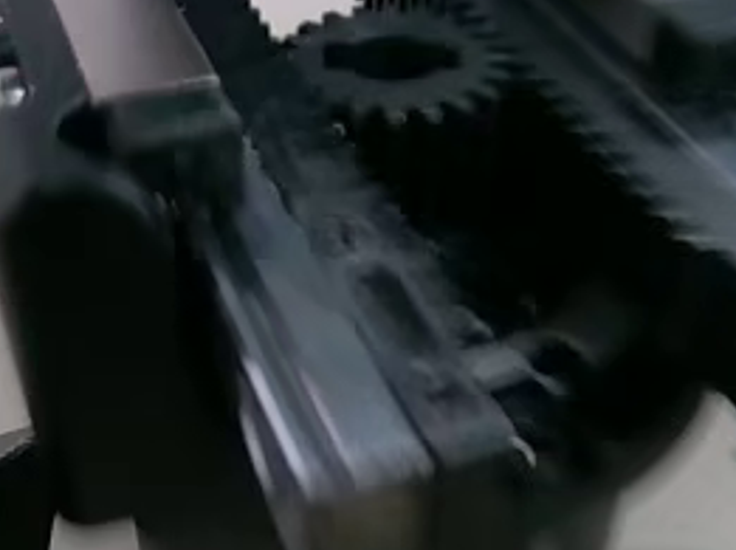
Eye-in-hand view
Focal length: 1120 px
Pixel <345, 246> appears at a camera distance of 74 mm.
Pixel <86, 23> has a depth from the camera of 80 mm.
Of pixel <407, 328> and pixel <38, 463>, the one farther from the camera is pixel <38, 463>.
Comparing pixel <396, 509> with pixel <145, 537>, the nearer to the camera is pixel <396, 509>.
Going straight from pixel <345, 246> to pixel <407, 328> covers 8 mm.
